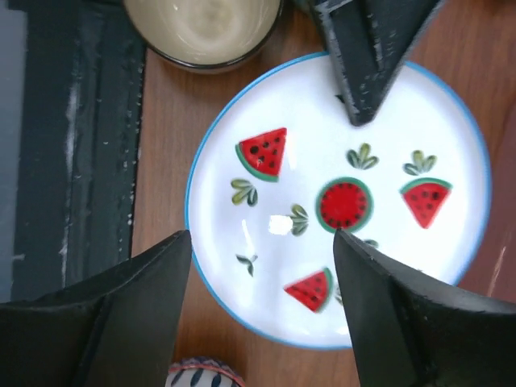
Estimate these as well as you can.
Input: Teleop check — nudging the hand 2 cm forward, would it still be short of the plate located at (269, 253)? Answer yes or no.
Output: yes
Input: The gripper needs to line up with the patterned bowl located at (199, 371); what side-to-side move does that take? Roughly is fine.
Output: left by 6 cm
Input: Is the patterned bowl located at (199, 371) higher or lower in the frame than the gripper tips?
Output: lower
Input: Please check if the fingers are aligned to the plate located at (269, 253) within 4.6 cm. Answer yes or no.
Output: no
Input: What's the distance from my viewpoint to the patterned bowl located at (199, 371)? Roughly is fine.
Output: 28 cm
